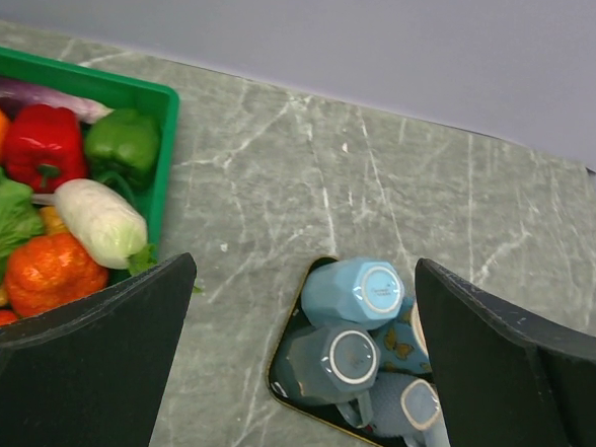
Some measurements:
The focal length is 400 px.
Query: Is the butterfly mug at <398, 340> further left than the gripper is?
a. No
b. Yes
Result: a
Query: Figure out whether the dark grey mug at <324, 365> lies left or right of the hand.
a. right
b. left
Result: a
Query: Sideways distance, fingertips to the faceted light blue mug at <361, 291>?
a. left 4.7 centimeters
b. right 4.7 centimeters
Result: b
Query: How much reach is still needed along the approach axis to get level with the faceted light blue mug at <361, 291>?
a. 11.2 centimeters
b. 17.2 centimeters
c. 7.2 centimeters
d. 4.7 centimeters
Result: a
Query: Estimate how much forward motion is left before the fingertips come level with the dark grey mug at <324, 365>.
a. 1.0 centimeters
b. 2.0 centimeters
c. 8.7 centimeters
d. 4.2 centimeters
Result: d
